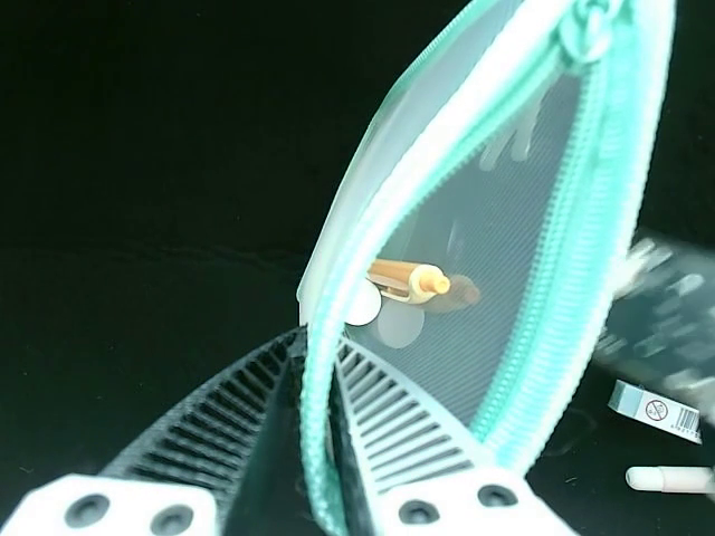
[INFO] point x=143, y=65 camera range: 34.1 cm
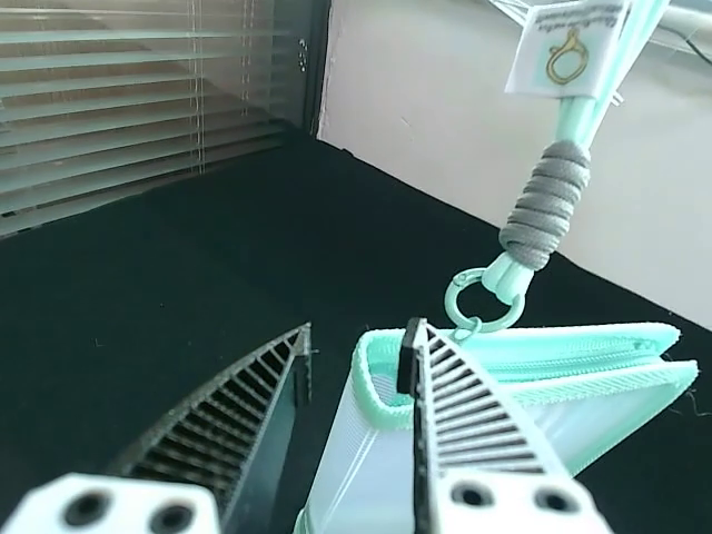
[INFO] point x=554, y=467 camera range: 8.3 cm
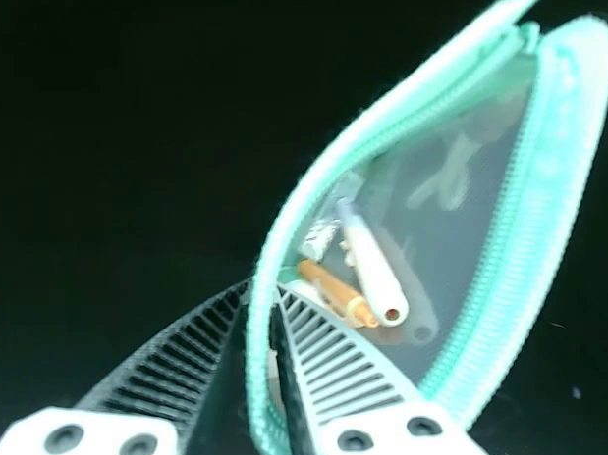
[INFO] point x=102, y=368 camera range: 29.2 cm
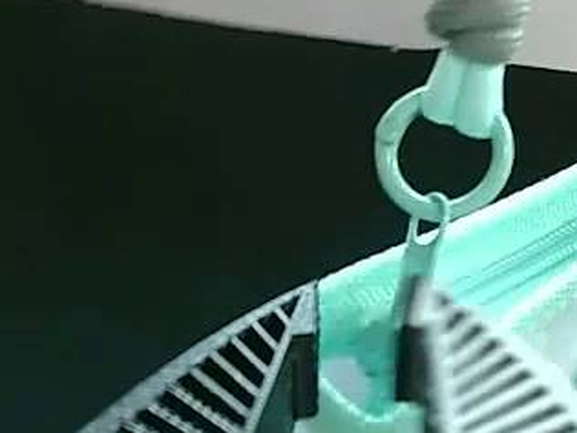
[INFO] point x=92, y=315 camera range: 40.3 cm
